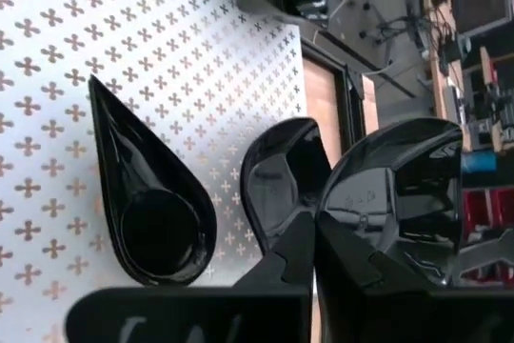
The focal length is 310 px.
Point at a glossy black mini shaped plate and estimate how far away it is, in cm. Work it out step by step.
Position in the image: (156, 200)
Edge pixels: (102, 185), (190, 173)
Size in pixels = √((190 − 102)² + (185 − 173)²) = 89 px
True size ≈ 3.7 cm
Distance from the camera = focal length × true size / size in pixels = 310 × 3.7 / 89 = 12.9 cm
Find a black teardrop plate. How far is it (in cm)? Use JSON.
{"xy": [286, 170], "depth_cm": 19.1}
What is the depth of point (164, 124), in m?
0.16
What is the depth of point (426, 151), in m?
0.13
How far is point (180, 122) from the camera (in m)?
0.17
